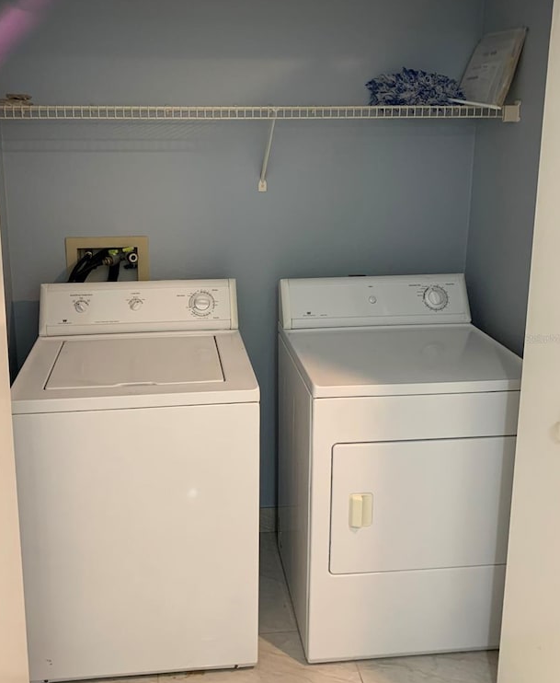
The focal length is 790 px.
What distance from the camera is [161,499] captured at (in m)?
2.01

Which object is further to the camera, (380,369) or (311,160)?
(311,160)

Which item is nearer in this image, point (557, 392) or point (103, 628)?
point (557, 392)

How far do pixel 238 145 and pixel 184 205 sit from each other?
0.88 ft

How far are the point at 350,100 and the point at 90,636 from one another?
183 cm

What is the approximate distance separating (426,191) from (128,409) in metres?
1.38

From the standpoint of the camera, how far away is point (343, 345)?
2404mm

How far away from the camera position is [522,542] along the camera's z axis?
1.85 metres

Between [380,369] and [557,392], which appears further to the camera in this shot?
[380,369]

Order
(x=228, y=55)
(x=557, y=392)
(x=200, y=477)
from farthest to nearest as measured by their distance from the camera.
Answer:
(x=228, y=55) → (x=200, y=477) → (x=557, y=392)

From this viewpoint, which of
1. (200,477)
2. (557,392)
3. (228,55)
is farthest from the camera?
(228,55)

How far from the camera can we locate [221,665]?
7.16 feet

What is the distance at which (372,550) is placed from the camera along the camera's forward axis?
2.14 meters

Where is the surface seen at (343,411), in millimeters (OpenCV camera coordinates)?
(163, 180, 2029)

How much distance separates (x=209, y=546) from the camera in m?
2.07

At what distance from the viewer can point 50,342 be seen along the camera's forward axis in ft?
7.96

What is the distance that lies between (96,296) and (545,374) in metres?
1.43

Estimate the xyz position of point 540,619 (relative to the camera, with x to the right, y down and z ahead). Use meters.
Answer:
(0.58, 0.62, 1.78)

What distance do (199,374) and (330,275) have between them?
33.5 inches

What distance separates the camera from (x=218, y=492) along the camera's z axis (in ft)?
6.65

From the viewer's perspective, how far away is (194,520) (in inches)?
80.2

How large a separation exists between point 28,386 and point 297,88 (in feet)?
4.32

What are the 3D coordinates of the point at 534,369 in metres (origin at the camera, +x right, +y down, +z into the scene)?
(0.57, 0.06, 1.76)
